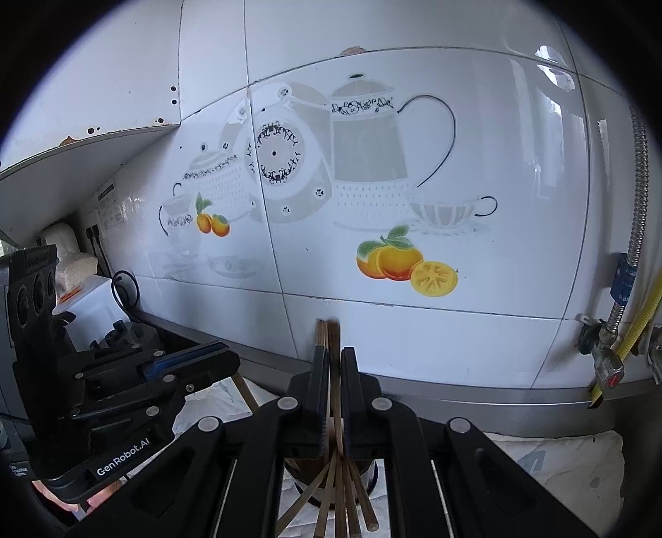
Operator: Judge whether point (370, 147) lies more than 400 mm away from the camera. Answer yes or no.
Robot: no
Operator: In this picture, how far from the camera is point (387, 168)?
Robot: Somewhere near 19.8 cm.
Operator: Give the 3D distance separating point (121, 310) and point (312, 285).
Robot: ~46.8 cm
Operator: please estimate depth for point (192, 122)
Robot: 23.9 cm.
